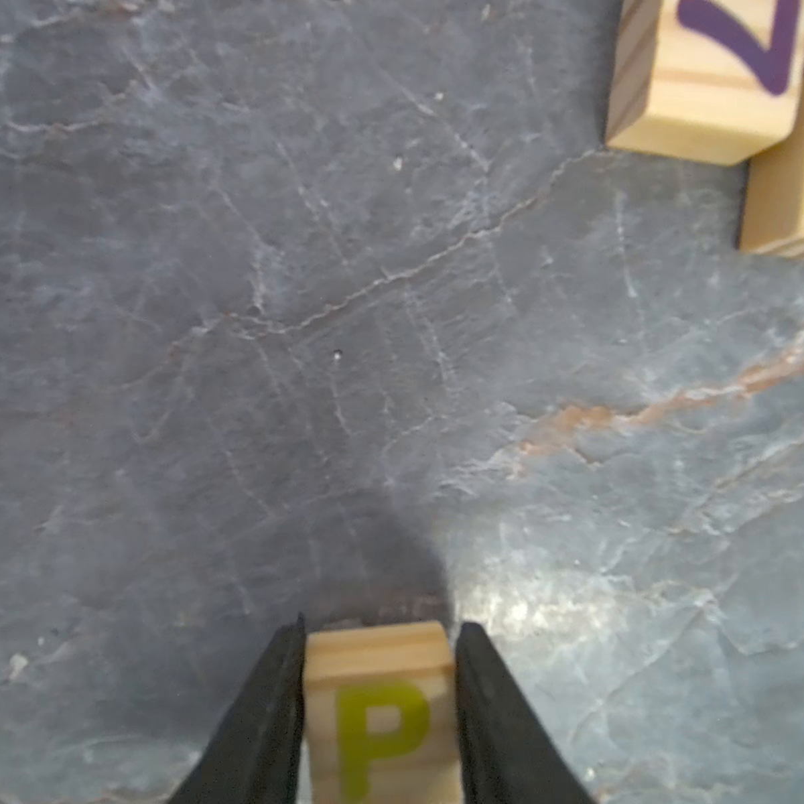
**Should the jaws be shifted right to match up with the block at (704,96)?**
yes

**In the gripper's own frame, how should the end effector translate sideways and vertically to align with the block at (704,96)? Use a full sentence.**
The gripper should go 0.06 meters to the right and 0.10 meters up.

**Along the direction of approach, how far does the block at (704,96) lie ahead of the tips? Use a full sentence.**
In the pointing direction, the distance still to close between the jaws and the block at (704,96) is 0.04 meters.

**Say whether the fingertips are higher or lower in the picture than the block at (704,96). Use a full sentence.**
In the picture, the fingertips appear lower than the block at (704,96).

